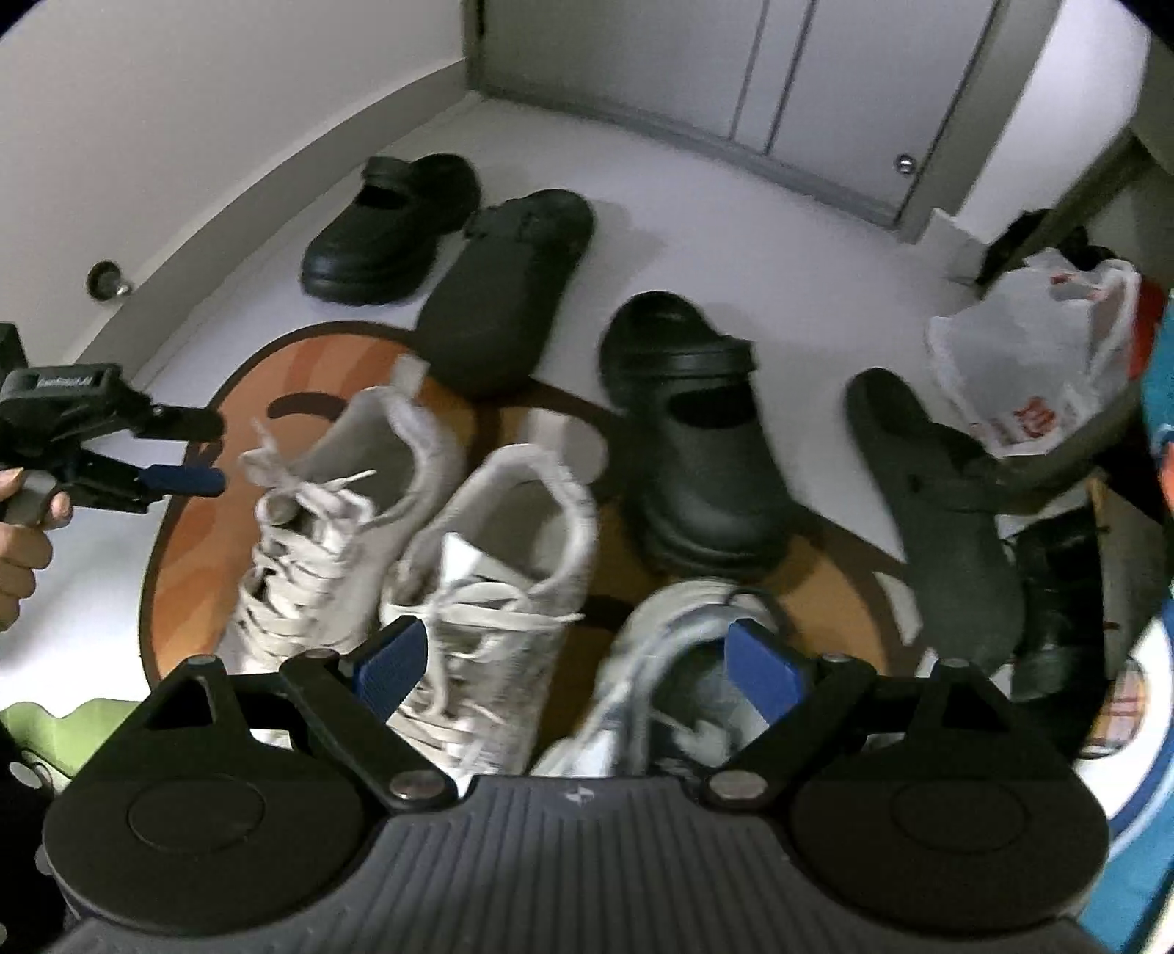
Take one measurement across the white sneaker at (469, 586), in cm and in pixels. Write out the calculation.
Real size ≈ 9.0 cm
Edges: (399, 562), (569, 622)
Size in pixels = √((569 - 399)² + (622 - 562)²) = 180 px
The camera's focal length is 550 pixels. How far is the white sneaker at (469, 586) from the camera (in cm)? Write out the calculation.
Distance from the camera = focal length · real size / size in pixels = 550 · 9.0 / 180 = 27.5 cm
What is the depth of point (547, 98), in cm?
66.8
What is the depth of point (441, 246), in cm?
52.2
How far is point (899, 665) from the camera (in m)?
0.364
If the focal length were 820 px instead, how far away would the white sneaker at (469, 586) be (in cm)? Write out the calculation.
Distance from the camera = focal length · real size / size in pixels = 820 · 9.0 / 180 = 41.0 cm
